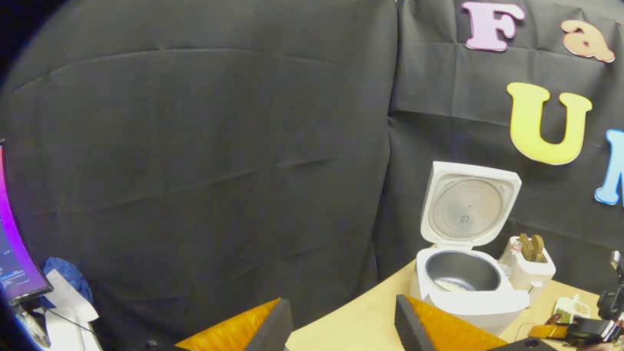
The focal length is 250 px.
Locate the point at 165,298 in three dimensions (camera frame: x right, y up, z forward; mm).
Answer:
(-498, -429, 599)

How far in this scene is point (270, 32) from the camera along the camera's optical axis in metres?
0.660

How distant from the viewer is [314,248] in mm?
961

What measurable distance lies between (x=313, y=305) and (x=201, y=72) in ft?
3.800

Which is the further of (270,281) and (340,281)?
(340,281)

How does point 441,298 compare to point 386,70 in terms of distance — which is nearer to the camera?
point 441,298

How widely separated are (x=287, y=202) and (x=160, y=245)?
1.499 ft

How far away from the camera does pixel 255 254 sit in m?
0.794

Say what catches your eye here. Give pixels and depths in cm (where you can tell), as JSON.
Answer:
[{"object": "open rice cooker", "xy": [472, 280], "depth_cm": 55.2}, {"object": "monitor", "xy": [5, 226]}]

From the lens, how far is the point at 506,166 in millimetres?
730

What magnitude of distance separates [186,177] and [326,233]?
0.611 metres

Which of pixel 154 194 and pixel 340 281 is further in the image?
pixel 340 281

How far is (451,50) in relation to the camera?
84.4 cm

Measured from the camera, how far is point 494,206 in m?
0.537

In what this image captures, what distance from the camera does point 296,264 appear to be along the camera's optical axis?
918 millimetres

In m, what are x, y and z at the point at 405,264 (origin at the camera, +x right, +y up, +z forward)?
(0.467, -0.511, 1.106)

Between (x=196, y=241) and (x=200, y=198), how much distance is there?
15.1 centimetres

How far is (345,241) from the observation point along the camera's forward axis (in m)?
1.064
